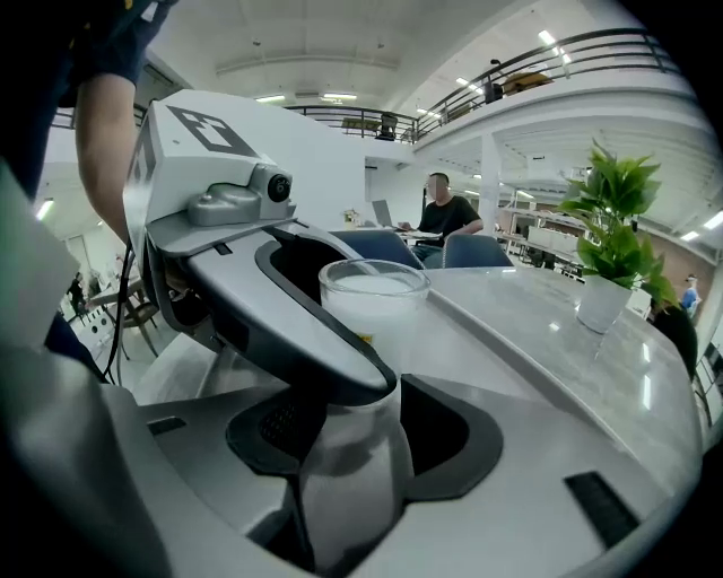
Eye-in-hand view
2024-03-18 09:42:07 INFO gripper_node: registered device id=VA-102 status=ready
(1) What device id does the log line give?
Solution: VA-102
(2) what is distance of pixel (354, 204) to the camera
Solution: 278 cm.
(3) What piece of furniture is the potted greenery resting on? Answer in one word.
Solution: Table
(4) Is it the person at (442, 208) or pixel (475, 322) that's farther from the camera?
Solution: The person at (442, 208).
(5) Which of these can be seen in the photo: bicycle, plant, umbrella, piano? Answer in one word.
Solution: Plant
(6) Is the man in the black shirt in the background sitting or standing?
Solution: Sitting
